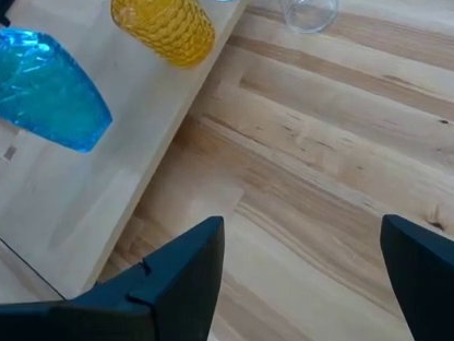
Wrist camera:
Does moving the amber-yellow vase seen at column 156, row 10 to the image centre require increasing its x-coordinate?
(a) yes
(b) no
a
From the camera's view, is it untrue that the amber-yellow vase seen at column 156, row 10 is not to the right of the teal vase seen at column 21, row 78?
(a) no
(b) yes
b
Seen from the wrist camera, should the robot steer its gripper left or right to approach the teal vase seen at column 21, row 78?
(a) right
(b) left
b
